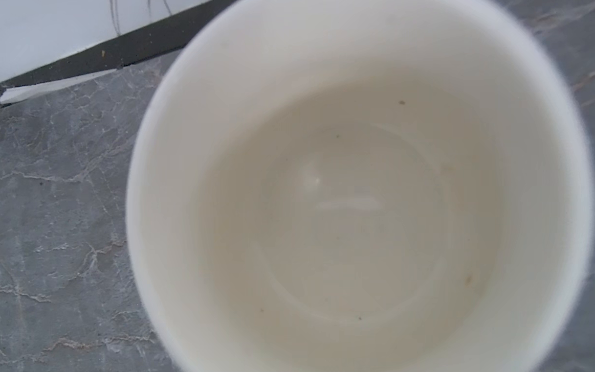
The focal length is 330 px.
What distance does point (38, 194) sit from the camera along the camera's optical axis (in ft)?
0.61

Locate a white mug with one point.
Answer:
(360,204)

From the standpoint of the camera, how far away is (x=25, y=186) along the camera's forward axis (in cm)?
19.0

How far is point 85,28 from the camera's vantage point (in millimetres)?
204

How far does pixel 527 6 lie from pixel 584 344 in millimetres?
113

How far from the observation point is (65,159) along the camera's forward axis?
0.606 feet

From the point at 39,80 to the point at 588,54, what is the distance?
11.88 inches

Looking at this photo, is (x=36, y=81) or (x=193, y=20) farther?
(x=36, y=81)

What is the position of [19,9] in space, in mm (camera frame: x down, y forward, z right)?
(-102, 187, -172)

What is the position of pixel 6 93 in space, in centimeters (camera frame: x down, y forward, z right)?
(-6.7, 22.3, -22.2)

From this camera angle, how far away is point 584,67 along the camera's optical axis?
136mm

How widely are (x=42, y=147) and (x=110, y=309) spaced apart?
11.0cm

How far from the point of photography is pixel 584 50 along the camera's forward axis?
0.14 metres

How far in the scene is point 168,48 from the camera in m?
0.19

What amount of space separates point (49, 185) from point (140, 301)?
9.7 cm

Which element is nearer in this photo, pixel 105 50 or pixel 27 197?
pixel 27 197

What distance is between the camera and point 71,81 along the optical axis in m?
0.20
